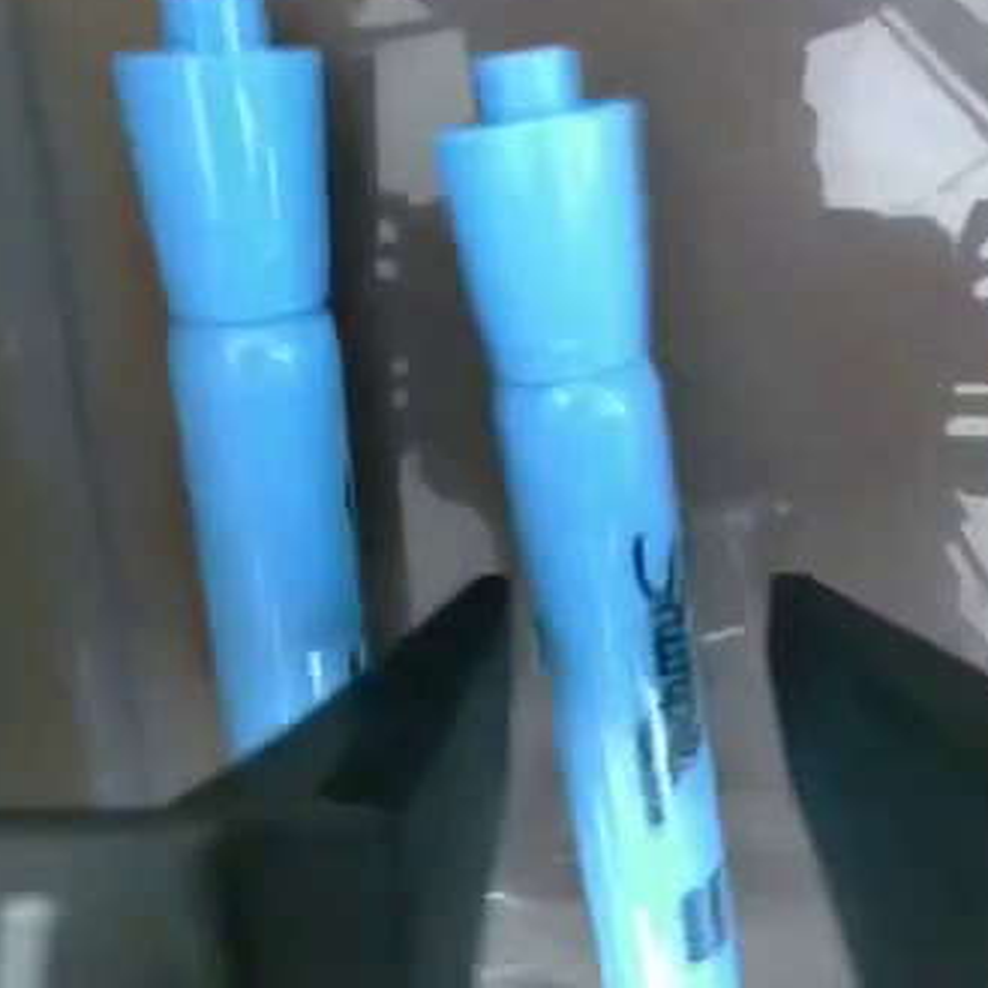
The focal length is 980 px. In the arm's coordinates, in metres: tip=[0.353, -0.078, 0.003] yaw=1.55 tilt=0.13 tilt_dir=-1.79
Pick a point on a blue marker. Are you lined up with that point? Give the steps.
Blue marker: pixel (596, 509)
Going straight down, the gripper lands at: (650, 625)
Gap right in the picture: about -0.004 m
Gap up in the picture: about 0.021 m
Picture right, in the arm's axes = (cos(yaw), sin(yaw)) = (cos(1.55), sin(1.55)) = (0.021, 1.000)
Picture up, in the arm's axes = (-sin(yaw), cos(yaw)) = (-1.000, 0.021)
Move = gap right * picture right + gap up * picture up = -0.004 * (0.021, 1.000) + 0.021 * (-1.000, 0.021) = (-0.021, -0.004) m
Target = tip + move = (0.353, -0.078) + (-0.021, -0.004) = (0.332, -0.082) m
Distance to move = sqrt((-0.021)^2 + (-0.004)^2) = 0.021 m
Lined up (within 0.02 m)? 0.021 >= 0.02, so no
